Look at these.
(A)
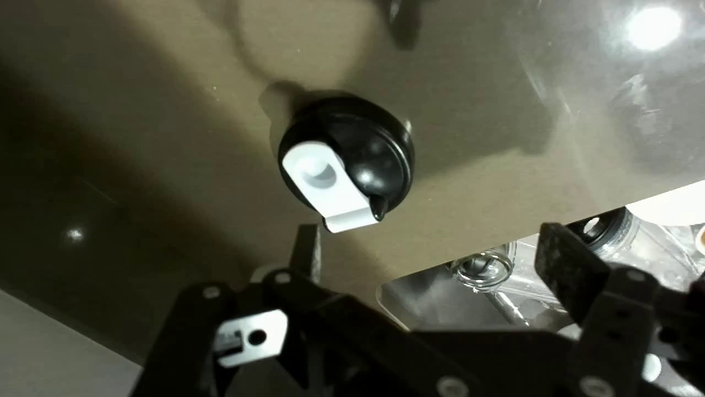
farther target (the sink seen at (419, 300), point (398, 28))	the sink seen at (419, 300)
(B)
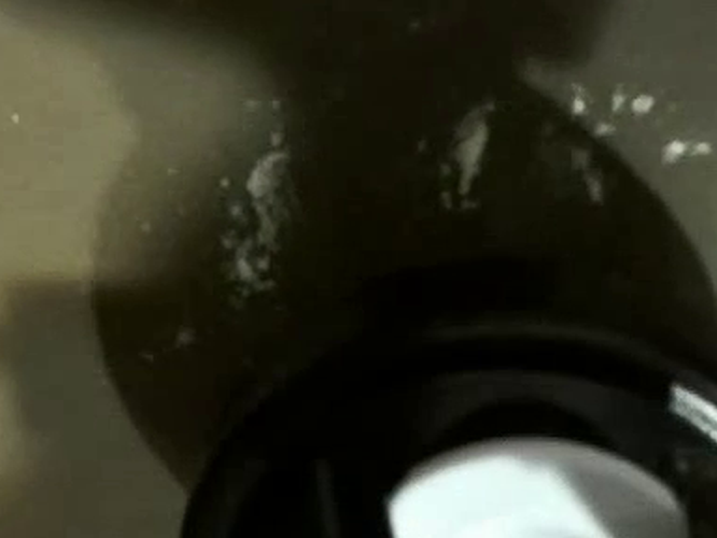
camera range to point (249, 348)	9 inches
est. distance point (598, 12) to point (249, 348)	3 inches
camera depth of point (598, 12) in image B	8 inches
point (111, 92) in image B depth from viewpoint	9 inches
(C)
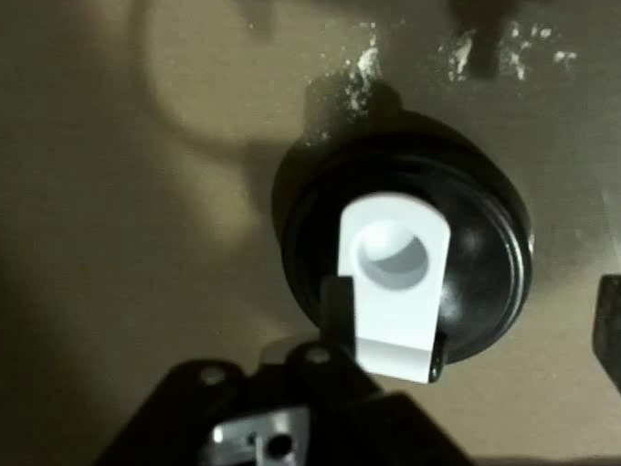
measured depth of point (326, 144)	10 inches
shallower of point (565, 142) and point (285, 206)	point (565, 142)
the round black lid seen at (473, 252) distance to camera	9 inches
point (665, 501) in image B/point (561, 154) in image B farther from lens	point (561, 154) in image B
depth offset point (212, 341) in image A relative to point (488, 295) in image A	-22 inches
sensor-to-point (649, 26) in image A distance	8 inches
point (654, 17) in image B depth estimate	8 inches
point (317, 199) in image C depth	10 inches
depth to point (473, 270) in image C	9 inches
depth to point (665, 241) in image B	9 inches
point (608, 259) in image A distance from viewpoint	17 inches
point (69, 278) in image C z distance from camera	13 inches
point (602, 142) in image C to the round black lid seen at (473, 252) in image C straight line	2 inches
